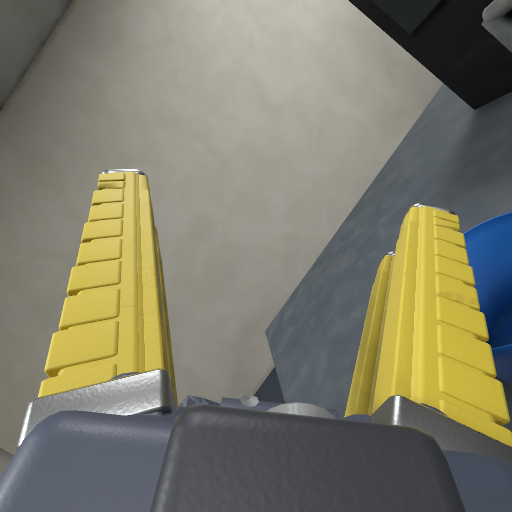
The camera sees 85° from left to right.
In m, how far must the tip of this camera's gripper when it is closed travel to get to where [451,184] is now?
0.360

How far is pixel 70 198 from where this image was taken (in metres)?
2.404

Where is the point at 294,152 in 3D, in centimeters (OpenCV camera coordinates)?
(34.6, -93.1, 250.4)

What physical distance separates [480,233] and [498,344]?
0.270 ft

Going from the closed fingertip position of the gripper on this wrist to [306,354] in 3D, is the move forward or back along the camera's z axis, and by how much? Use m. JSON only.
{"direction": "forward", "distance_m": 0.298}

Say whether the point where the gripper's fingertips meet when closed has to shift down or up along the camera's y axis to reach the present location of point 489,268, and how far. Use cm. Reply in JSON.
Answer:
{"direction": "down", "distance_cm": 2.6}

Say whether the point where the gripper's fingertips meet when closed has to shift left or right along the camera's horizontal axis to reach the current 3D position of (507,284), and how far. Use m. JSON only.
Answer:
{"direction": "right", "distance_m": 0.178}

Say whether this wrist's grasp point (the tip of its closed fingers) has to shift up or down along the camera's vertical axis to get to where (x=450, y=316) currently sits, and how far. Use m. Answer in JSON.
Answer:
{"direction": "down", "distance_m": 0.034}

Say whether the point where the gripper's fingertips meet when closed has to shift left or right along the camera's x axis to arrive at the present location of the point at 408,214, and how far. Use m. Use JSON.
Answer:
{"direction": "right", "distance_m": 0.061}

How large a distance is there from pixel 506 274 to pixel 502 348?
0.102 metres

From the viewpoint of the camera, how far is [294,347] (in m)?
0.496

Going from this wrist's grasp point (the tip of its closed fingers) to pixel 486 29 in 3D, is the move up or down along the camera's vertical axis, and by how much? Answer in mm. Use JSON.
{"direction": "up", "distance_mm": 265}

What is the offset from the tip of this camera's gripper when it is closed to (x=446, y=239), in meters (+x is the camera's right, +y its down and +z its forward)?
(0.064, 0.011, -0.038)

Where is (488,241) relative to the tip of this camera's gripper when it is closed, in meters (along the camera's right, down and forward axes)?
(0.155, 0.007, 0.052)

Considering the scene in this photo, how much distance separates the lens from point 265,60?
7.919 ft

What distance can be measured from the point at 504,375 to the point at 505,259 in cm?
8.7

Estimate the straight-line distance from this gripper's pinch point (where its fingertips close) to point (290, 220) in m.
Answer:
2.452

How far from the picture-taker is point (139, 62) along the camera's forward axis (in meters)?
2.344

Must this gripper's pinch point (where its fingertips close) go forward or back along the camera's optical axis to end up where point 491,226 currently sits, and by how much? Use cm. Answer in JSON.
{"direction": "forward", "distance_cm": 4.5}

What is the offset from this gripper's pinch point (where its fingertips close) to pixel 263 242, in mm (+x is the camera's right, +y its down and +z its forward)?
(60, -107, 2413)
